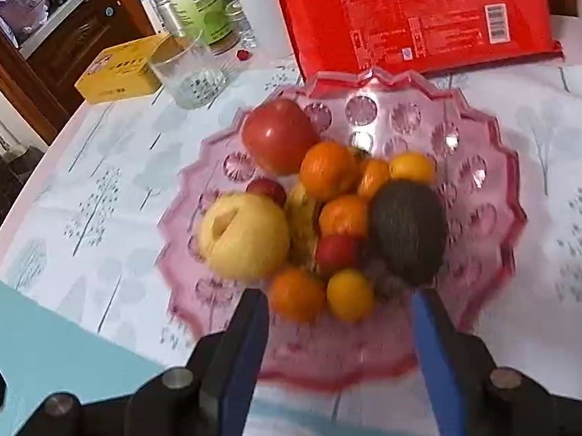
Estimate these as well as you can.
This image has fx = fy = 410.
Would a coin placed midway between the dark avocado and the red apple be on the left of the red apple in the photo?

no

Where would you grab the dark avocado, its right or left side, to pull it out toward the nearest side edge of the image?

right

Sorting the dark avocado and the red apple by pixel row counted from the top, largest first, which ends up first in the list: the red apple or the dark avocado?

the dark avocado

